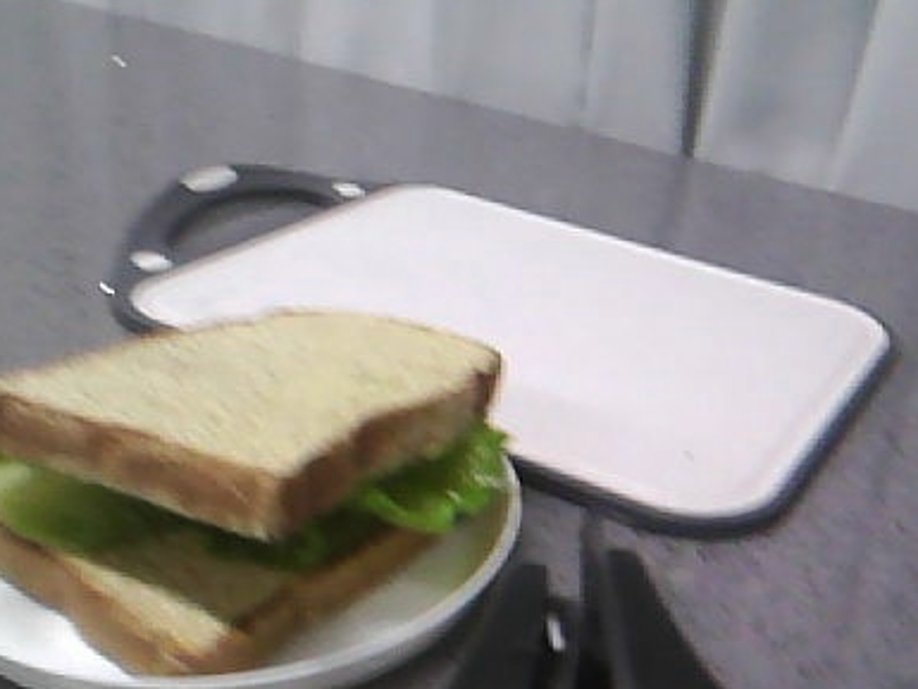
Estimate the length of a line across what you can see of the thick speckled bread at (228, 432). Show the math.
Physical size ~ 13.2 cm
Edge pixels: (42, 464), (492, 389)
Apparent size = sqrt((492 - 42)**2 + (464 - 389)**2) = 456 px
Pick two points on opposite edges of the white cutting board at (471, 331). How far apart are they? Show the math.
Physical size ~ 30.7 cm
Edge pixels: (208, 255), (826, 433)
Apparent size = sqrt((826 - 208)**2 + (433 - 255)**2) = 643 px
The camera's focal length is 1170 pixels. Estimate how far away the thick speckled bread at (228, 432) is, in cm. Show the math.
Depth = focal length * physical size / apparent size = 1170 * 13.2 / 456 = 33.9 cm
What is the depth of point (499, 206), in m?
0.69
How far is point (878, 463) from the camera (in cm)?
48.0
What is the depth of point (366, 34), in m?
0.94
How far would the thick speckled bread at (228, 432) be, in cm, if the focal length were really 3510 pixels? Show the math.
Depth = focal length * physical size / apparent size = 3510 * 13.2 / 456 = 101.6 cm
